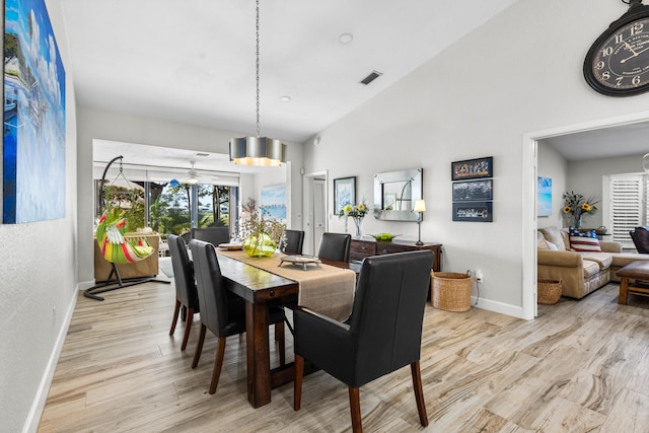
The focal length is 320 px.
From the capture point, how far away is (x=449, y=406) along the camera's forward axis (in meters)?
1.95

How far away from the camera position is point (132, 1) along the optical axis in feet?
9.25

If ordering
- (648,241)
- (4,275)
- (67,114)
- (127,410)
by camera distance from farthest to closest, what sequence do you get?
(648,241) → (67,114) → (127,410) → (4,275)

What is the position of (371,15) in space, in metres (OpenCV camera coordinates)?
(0.49, -2.10, 3.33)

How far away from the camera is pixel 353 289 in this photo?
7.46ft

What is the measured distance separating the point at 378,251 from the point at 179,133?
3.79 metres

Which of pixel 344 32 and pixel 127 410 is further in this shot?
pixel 344 32

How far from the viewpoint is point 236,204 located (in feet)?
33.0

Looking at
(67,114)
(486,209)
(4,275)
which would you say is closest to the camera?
(4,275)

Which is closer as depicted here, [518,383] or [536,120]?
[518,383]

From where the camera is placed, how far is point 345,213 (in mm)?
5352

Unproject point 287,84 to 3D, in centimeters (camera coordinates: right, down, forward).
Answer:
(-52, -186, 448)

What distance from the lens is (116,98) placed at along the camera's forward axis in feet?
14.4

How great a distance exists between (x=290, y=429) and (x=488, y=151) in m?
3.50

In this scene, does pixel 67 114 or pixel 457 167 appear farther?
pixel 457 167

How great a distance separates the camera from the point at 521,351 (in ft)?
8.85

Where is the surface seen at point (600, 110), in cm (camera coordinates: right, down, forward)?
(253, -98, 291)

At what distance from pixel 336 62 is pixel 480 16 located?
5.64 feet

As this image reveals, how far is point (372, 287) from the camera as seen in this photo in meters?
1.47

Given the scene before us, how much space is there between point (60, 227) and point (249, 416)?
2.14m

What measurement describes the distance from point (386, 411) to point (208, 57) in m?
3.91

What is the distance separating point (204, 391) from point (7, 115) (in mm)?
1822

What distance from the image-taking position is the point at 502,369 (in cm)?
239
